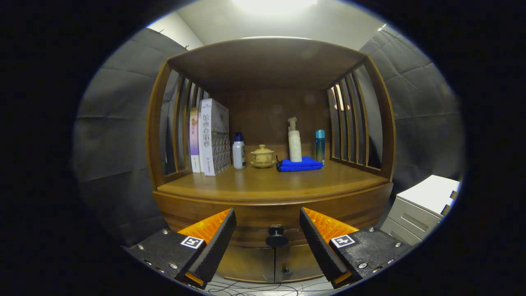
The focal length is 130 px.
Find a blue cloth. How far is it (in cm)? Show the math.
Pixel: (309, 165)
Edge pixels: (276, 165), (320, 162)
Size in pixels = √((320 − 276)² + (165 − 162)²) = 44 px
True size ≈ 13.7 cm
Distance from the camera = focal length × true size ÷ size in pixels = 130 × 13.7 ÷ 44 = 40.5 cm
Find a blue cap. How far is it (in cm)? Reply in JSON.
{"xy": [320, 132], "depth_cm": 44.8}
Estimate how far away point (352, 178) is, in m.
0.271
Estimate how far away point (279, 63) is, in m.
0.312
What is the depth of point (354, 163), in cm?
36.6
